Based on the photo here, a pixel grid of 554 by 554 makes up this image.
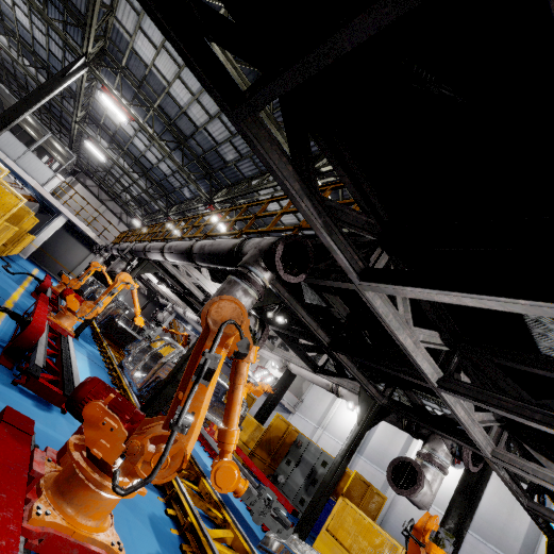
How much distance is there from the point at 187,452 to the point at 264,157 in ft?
7.90

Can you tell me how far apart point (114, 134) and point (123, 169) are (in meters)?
2.12

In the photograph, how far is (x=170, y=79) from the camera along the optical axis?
41.1ft

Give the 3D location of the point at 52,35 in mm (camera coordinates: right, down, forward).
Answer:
(-10726, -11556, 15203)

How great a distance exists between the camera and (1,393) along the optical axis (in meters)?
4.14

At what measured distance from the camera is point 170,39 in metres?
2.34

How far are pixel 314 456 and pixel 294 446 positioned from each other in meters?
1.08

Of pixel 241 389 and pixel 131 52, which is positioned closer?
pixel 241 389

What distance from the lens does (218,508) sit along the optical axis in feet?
19.1

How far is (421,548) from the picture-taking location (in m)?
5.04

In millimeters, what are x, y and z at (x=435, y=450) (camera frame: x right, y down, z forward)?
(2685, 2949, 6118)

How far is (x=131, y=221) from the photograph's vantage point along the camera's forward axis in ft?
117

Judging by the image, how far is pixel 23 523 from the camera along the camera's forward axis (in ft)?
6.58

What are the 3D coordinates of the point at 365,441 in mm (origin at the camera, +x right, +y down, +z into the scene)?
(7010, 13213, 28395)

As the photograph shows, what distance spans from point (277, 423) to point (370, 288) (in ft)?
37.9

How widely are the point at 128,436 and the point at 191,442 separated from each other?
0.47m

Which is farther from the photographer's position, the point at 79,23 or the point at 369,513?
the point at 79,23

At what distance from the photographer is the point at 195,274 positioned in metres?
8.86

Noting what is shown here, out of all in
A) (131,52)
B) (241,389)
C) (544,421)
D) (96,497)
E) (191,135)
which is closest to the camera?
(96,497)

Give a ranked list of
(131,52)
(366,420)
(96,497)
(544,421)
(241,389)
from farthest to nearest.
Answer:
(131,52) > (366,420) > (544,421) > (241,389) > (96,497)

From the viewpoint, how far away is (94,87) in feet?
54.1

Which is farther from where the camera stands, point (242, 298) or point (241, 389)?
point (242, 298)

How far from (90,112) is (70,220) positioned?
8.66 meters
